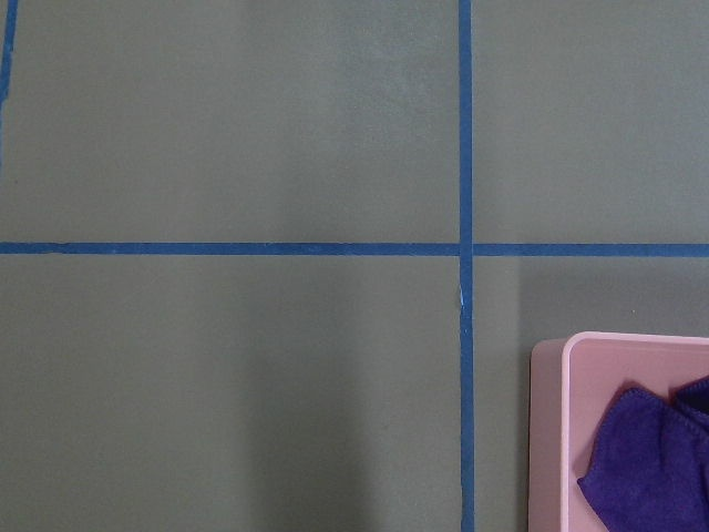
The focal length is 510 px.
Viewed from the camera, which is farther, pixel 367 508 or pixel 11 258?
pixel 11 258

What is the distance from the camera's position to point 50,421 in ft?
1.368

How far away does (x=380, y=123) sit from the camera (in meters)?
0.424

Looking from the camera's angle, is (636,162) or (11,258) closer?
(636,162)

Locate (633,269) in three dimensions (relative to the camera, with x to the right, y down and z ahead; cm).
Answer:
(21.6, 0.4, 39.9)

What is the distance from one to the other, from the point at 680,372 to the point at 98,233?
18.75 inches

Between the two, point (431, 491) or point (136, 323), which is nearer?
point (431, 491)

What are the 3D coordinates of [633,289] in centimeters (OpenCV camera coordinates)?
(21.5, 2.0, 39.7)

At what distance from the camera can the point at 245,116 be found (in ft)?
1.417

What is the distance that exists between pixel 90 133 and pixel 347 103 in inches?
8.76

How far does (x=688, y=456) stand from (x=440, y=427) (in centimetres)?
17.5

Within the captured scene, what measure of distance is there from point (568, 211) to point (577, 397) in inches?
5.67

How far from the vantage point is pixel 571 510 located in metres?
0.380

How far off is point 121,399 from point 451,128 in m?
0.348

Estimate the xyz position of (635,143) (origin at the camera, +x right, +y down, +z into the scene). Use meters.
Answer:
(0.223, -0.096, 0.408)

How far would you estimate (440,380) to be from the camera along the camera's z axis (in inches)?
15.75

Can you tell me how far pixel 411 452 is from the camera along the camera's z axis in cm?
39.6

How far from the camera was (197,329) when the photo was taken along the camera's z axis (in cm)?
41.7

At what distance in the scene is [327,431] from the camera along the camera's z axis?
1.319 feet

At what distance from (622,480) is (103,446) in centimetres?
39.9

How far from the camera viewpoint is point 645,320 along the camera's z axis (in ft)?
1.295
